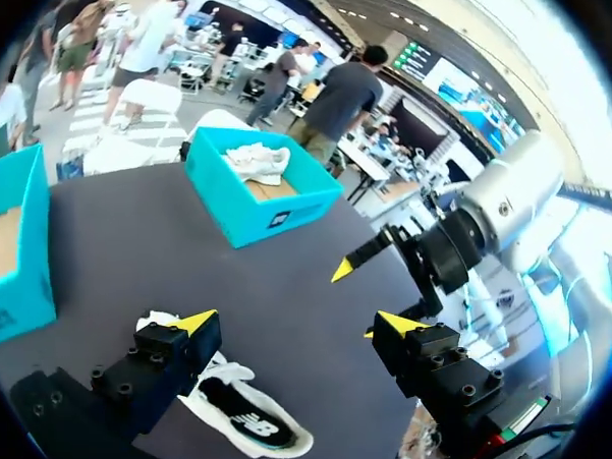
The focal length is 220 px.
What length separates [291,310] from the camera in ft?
1.428

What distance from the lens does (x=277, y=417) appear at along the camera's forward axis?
20.8 centimetres

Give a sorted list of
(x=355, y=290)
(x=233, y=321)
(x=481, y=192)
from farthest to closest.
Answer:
(x=355, y=290), (x=233, y=321), (x=481, y=192)

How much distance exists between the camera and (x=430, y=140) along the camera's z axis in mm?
5483

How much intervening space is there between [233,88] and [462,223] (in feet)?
17.920

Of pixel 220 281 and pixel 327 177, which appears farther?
pixel 327 177

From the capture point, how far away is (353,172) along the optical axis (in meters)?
2.496

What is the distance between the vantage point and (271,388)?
29.3 centimetres

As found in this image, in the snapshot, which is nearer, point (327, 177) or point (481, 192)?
point (481, 192)

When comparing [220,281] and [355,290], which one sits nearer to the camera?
[220,281]

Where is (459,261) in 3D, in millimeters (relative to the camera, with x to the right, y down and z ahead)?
(138, 28, 156)

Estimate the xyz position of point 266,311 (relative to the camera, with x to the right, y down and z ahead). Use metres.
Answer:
(-0.078, 0.163, 0.400)

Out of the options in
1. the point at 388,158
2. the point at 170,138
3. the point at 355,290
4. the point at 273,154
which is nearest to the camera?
the point at 355,290

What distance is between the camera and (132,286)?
0.890 ft

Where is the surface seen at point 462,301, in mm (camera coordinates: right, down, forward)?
(3130, 1410, 3266)

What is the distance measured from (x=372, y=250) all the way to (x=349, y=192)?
242.8 centimetres

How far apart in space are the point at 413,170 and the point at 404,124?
3228 mm

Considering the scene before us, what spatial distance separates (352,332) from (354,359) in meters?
0.074

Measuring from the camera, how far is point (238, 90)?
4064 mm

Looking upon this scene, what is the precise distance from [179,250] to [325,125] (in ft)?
4.592

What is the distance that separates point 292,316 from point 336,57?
7536mm

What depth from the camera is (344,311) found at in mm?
514

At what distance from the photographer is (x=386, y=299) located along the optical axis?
0.647m
